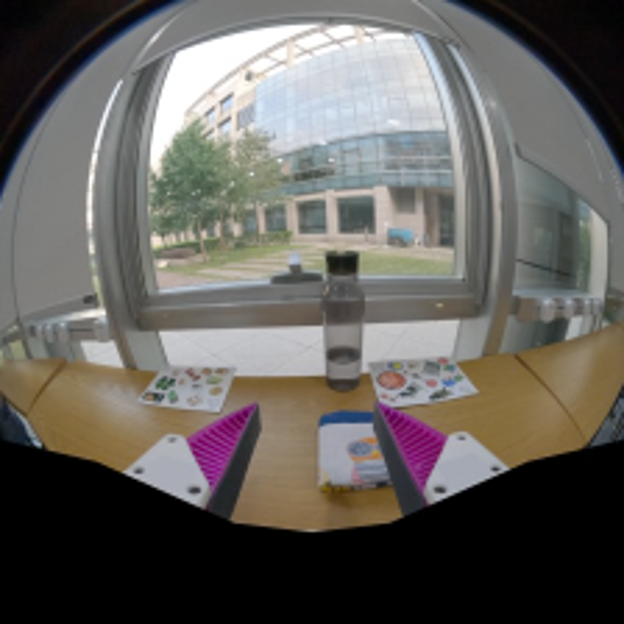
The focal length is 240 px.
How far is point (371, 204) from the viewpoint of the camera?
0.557 meters

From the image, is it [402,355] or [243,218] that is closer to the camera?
[243,218]

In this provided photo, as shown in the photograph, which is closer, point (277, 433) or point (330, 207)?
point (277, 433)

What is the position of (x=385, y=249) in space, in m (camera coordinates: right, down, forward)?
(0.188, -0.159, 0.594)

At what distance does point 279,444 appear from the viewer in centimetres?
36.2

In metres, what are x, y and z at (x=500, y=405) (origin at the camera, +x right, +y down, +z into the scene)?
(0.393, 0.197, 0.363)

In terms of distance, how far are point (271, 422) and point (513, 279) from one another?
659 millimetres

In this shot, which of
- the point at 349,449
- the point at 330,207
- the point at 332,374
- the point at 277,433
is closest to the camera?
the point at 349,449

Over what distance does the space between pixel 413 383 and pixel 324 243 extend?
15.57 inches

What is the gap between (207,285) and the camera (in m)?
0.628

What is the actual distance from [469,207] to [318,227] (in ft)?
1.306

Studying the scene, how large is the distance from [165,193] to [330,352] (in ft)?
2.030

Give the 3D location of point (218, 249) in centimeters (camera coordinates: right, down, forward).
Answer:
(-25.3, -16.7, 60.9)

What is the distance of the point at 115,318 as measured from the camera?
0.508 m

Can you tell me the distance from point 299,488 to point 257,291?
1.437 ft

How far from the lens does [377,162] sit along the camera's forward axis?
0.514m

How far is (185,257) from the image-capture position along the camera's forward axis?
61.5 centimetres

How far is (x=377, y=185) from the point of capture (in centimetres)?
53.7

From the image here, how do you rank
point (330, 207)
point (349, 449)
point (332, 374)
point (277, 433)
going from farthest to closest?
point (330, 207), point (332, 374), point (277, 433), point (349, 449)

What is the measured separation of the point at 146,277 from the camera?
587 mm

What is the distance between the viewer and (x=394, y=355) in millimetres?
2486

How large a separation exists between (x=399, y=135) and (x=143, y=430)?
91.2cm

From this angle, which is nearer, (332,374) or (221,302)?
(332,374)
